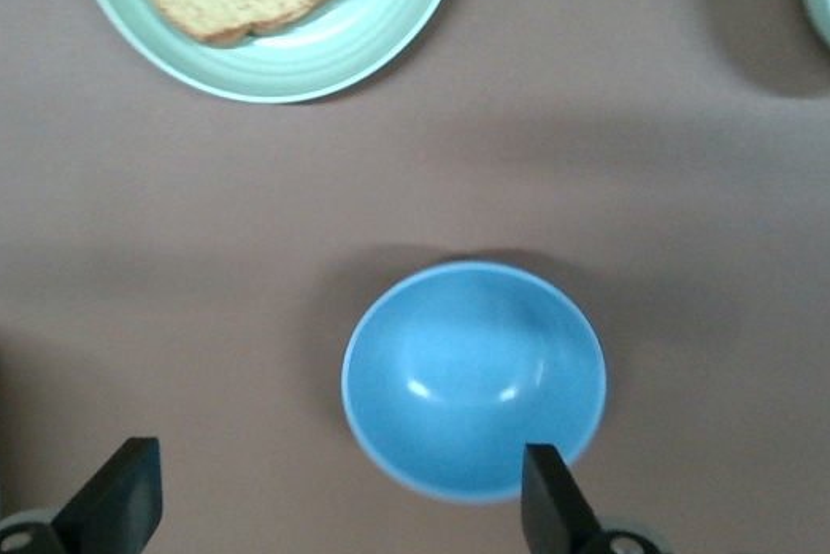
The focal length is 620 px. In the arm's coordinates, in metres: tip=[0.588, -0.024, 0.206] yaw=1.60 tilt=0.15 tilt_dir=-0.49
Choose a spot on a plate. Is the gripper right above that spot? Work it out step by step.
Plate: pixel (318, 57)
Where the gripper would land: (383, 295)
Error right in the picture ~ -0.034 m
Error up in the picture ~ 0.123 m
Picture right, in the arm's axes = (cos(yaw), sin(yaw)) = (cos(1.60), sin(1.60)) = (-0.029, 1.000)
Picture up, in the arm's axes = (-sin(yaw), cos(yaw)) = (-1.000, -0.029)
Move = error right * picture right + error up * picture up = -0.034 * (-0.029, 1.000) + 0.123 * (-1.000, -0.029) = (-0.122, -0.038) m
New position = tip + move = (0.588, -0.024) + (-0.122, -0.038) = (0.466, -0.062) m
Length of the move = sqrt((-0.122)**2 + (-0.038)**2) = 0.128 m
Lined up (within 0.02 m)? 0.128 >= 0.02, so no
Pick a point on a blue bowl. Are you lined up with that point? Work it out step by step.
Blue bowl: pixel (473, 362)
Where the gripper would land: (383, 295)
Error right in the picture ~ 0.050 m
Error up in the picture ~ -0.053 m
Picture right, in the arm's axes = (cos(yaw), sin(yaw)) = (cos(1.60), sin(1.60)) = (-0.029, 1.000)
Picture up, in the arm's axes = (-sin(yaw), cos(yaw)) = (-1.000, -0.029)
Move = error right * picture right + error up * picture up = 0.050 * (-0.029, 1.000) + (-0.053) * (-1.000, -0.029) = (0.052, 0.052) m
New position = tip + move = (0.588, -0.024) + (0.052, 0.052) = (0.640, 0.028) m
Length of the move = sqrt(0.052**2 + 0.052**2) = 0.074 m
Lined up (within 0.02 m)? 0.074 >= 0.02, so no
